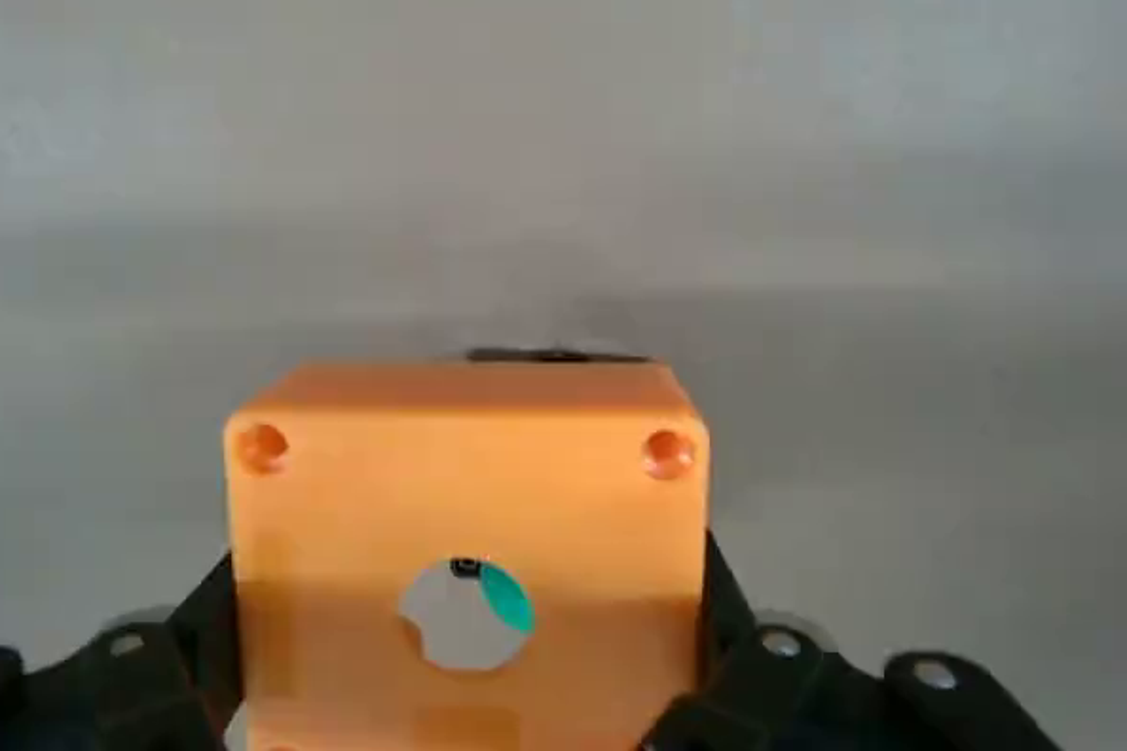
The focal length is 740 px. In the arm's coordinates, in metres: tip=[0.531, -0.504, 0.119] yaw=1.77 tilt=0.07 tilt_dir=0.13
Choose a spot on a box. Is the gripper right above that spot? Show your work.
Box: at (461, 495)
Where the gripper would land: (484, 544)
Error right in the picture ≈ 0.000 m
Error up in the picture ≈ 0.029 m
Picture right, in the arm's axes = (cos(yaw), sin(yaw)) = (cos(1.77), sin(1.77)) = (-0.198, 0.980)
Picture up, in the arm's axes = (-sin(yaw), cos(yaw)) = (-0.980, -0.198)
Move = error right × picture right + error up × picture up = 0.000 × (-0.198, 0.980) + 0.029 × (-0.980, -0.198) = (-0.028, -0.006) m
Target = tip + move = (0.531, -0.504) + (-0.028, -0.006) = (0.503, -0.510) m
Distance to move = √((-0.028)² + (-0.006)²) = 0.029 m
Lined up (within 0.02 m)? 0.029 ≥ 0.02, so no
